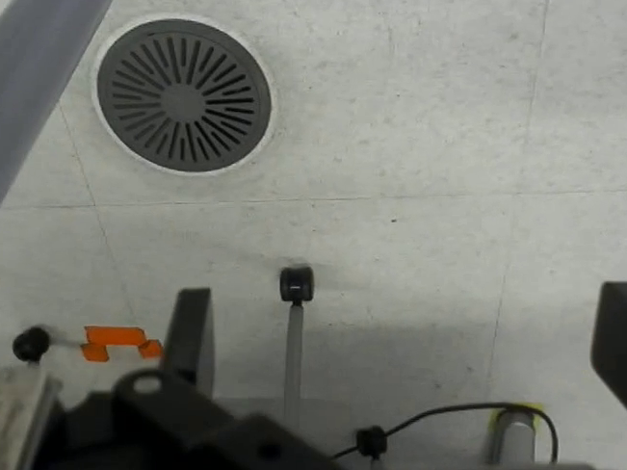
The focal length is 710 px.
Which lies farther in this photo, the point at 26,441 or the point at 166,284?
the point at 166,284

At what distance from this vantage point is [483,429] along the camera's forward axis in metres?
1.309

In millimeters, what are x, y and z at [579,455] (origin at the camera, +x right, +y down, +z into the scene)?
(492, 409, 1333)

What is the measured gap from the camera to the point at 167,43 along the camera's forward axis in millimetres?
821

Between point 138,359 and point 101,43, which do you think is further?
point 138,359

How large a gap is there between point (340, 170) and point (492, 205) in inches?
8.30

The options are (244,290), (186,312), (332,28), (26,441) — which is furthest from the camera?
(244,290)

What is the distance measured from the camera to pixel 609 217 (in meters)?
0.965

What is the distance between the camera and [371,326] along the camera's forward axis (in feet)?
3.762

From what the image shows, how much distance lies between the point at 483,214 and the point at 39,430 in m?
0.916

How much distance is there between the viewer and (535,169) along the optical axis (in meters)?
0.922

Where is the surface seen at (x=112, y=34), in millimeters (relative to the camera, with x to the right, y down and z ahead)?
(-241, -240, 835)

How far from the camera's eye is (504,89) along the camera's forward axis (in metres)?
0.851

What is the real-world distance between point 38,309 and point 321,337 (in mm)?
482

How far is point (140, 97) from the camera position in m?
0.871

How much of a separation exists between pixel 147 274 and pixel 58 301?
0.184m

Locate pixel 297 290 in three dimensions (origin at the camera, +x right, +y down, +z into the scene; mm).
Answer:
(-26, 84, 1074)

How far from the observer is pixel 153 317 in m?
1.174

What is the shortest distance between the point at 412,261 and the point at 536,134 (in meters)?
0.262

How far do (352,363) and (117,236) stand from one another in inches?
17.84

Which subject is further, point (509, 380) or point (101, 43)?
point (509, 380)

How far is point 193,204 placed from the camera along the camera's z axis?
3.297 feet

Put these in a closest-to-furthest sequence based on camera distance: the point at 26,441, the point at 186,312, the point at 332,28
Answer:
the point at 26,441
the point at 186,312
the point at 332,28
